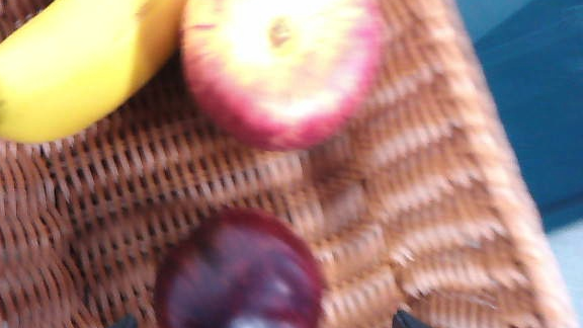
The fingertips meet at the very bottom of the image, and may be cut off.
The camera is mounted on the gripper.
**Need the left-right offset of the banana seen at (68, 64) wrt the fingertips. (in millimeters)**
left 64mm

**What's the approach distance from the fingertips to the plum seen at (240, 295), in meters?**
0.015m

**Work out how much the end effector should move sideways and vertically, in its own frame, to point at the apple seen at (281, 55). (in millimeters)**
right 4mm, up 68mm

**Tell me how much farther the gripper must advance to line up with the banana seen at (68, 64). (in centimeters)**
4.8cm

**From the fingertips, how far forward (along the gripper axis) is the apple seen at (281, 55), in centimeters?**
4.6cm

